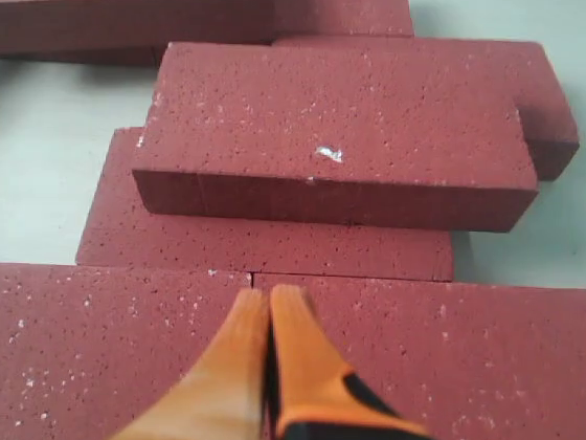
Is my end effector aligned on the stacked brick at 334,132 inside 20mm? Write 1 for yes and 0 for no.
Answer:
0
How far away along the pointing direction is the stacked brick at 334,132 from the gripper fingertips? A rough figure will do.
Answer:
approximately 8in
